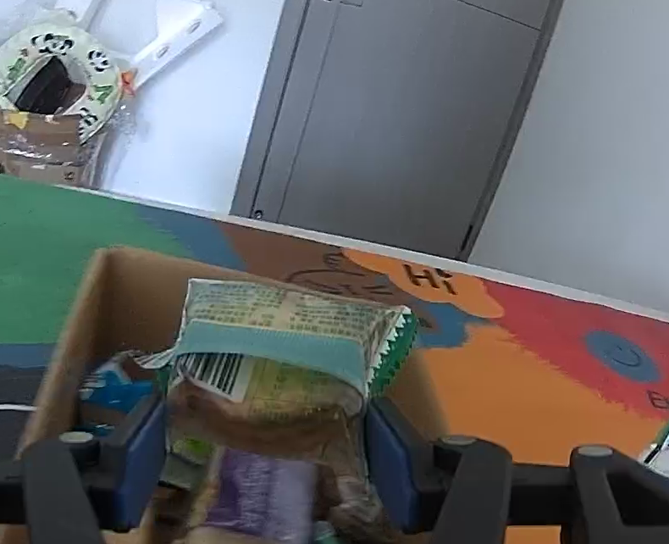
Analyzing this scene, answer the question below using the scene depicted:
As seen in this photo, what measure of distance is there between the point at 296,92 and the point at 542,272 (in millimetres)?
926

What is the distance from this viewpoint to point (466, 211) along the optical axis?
221.4 cm

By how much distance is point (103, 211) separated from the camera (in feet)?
1.763

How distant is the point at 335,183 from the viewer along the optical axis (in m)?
2.089

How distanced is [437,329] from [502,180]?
1.692 metres

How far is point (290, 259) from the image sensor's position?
22.29 inches

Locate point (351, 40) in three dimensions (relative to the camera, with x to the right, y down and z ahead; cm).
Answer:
(6.1, -71.6, 186.8)

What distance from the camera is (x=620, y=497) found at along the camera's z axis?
3.64 inches

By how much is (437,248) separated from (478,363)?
178.8 cm

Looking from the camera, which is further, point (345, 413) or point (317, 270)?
point (317, 270)

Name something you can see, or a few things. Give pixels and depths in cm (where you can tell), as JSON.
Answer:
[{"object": "green snack packet", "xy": [289, 352], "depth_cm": 14.7}, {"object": "open cardboard box", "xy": [73, 356]}]

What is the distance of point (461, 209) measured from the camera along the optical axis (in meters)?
2.206

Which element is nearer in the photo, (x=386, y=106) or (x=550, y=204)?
(x=550, y=204)

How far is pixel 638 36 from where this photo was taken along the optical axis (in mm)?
1458

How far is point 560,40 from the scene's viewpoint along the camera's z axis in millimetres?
1858

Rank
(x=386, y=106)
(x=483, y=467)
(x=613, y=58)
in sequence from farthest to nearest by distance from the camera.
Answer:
(x=386, y=106), (x=613, y=58), (x=483, y=467)

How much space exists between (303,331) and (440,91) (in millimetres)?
1962

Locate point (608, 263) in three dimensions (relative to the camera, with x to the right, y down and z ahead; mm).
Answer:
(691, -20, 1483)
